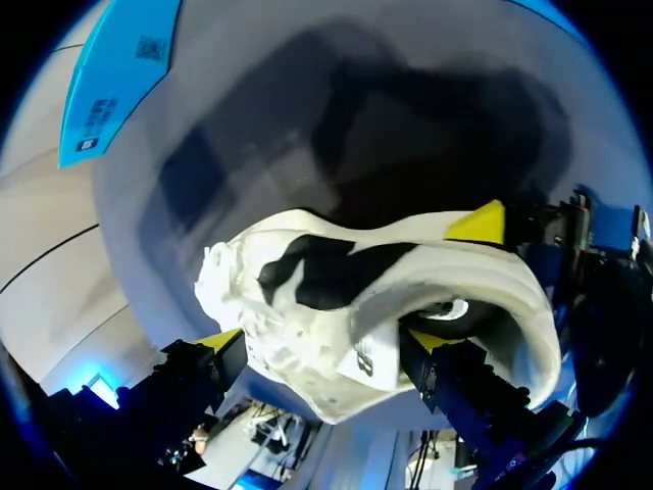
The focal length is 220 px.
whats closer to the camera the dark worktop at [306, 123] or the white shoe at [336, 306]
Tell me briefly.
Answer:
The white shoe sits closer.
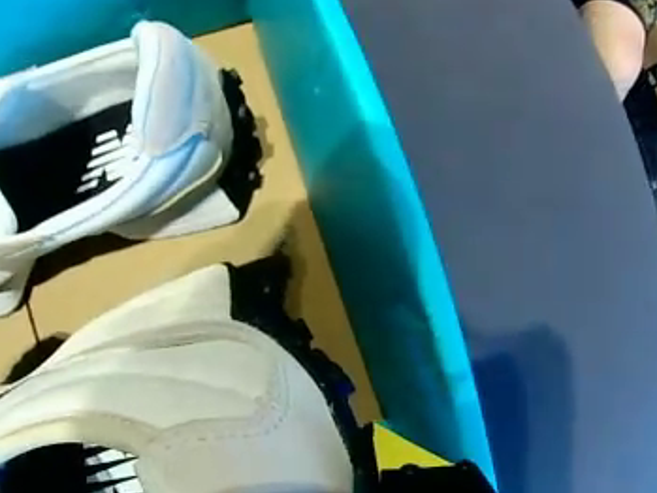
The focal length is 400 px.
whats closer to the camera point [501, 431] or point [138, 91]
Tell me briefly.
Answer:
Point [138, 91] sits closer.
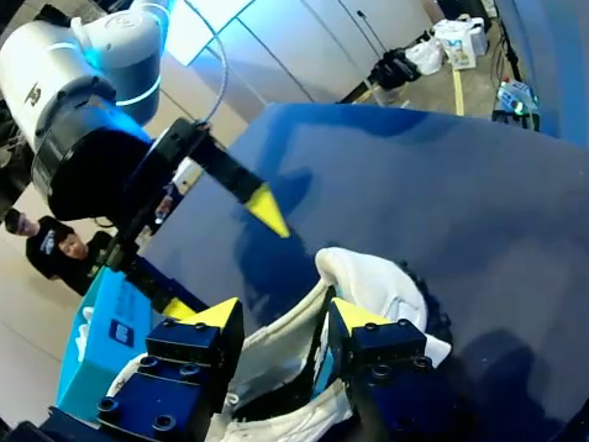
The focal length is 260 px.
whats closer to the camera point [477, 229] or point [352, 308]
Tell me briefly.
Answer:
Point [352, 308] sits closer.
